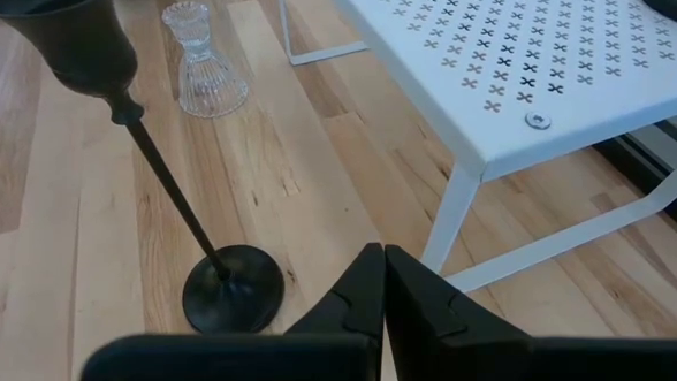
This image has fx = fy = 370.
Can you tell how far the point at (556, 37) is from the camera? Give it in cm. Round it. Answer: It's roughly 18 cm from the lens.
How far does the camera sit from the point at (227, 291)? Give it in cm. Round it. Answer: I'd say 24 cm.
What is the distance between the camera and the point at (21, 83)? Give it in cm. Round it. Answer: I'd estimate 41 cm.
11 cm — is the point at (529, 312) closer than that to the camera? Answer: no
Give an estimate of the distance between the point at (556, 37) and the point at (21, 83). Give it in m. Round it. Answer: About 0.50 m.
